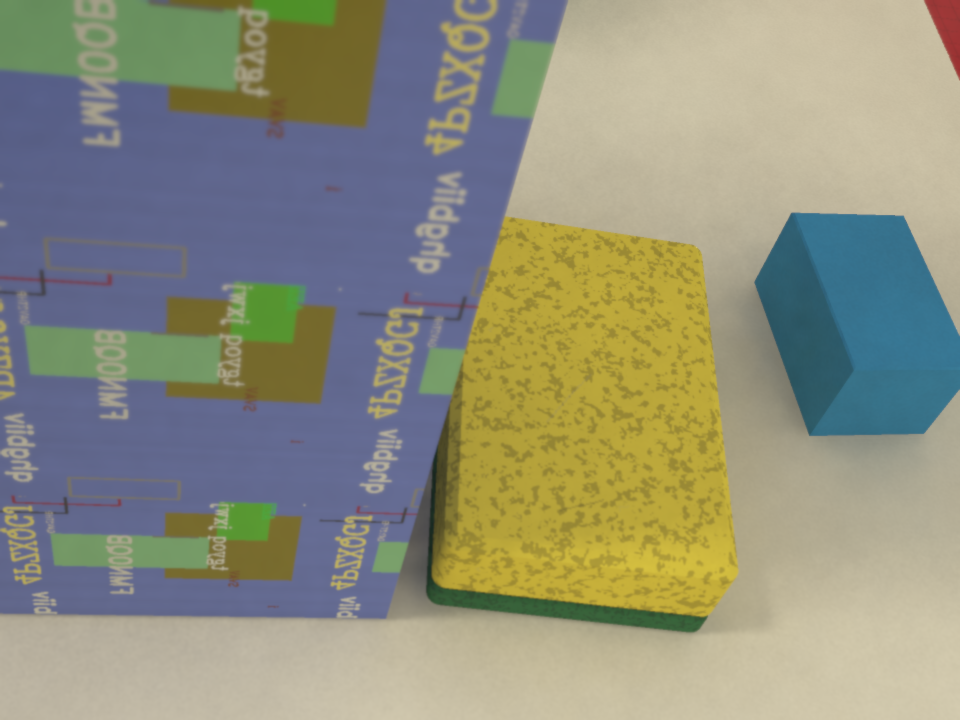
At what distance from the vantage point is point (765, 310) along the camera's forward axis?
31.6 centimetres

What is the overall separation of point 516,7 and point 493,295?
13.5 cm

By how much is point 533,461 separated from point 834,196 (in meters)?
0.146

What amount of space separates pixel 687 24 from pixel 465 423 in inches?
7.26

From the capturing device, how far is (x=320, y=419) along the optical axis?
194 mm

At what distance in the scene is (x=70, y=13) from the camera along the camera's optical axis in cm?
13.3

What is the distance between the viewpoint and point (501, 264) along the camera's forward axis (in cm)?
27.6

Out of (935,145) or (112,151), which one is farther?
(935,145)

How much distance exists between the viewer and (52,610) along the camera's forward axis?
0.767ft

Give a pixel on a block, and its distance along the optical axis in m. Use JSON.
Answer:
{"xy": [859, 325], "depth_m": 0.284}

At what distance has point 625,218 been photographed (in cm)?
32.8

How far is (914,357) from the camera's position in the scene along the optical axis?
0.281m

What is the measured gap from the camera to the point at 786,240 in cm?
30.5

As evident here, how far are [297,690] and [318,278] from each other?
0.320 ft

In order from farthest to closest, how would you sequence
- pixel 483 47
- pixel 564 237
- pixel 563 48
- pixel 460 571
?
pixel 563 48 → pixel 564 237 → pixel 460 571 → pixel 483 47

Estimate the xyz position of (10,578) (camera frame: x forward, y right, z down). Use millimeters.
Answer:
(224, -80, 37)

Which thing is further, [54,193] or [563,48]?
[563,48]

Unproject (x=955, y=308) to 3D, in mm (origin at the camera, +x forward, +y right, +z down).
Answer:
(330, 120, -13)
